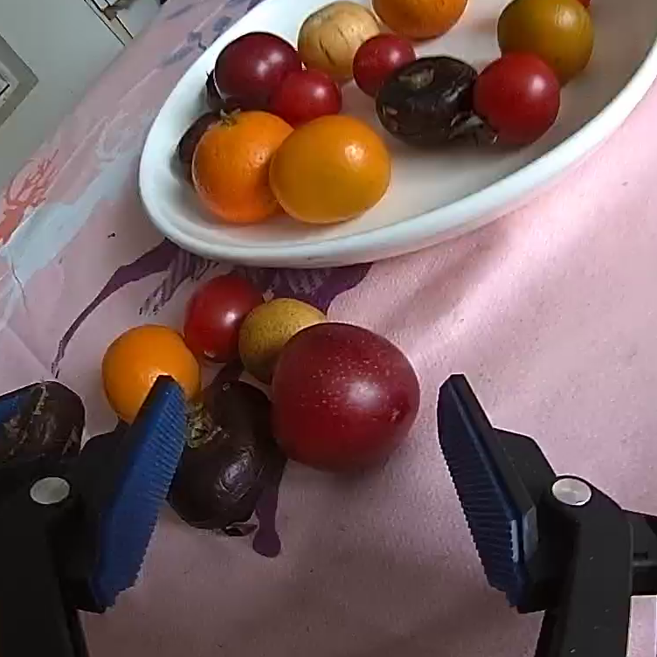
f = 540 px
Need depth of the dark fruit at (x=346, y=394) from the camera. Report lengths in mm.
119 millimeters
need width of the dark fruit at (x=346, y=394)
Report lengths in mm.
35 millimeters
